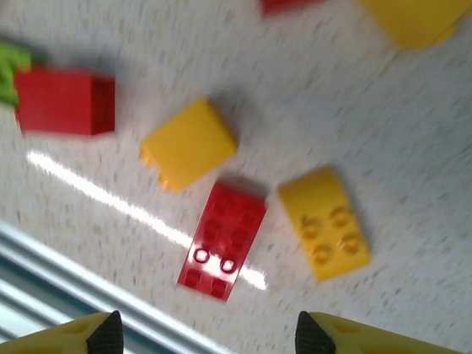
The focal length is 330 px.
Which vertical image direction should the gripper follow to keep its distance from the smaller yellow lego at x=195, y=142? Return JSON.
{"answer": "down"}
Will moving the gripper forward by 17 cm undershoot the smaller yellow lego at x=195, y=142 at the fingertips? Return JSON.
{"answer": false}
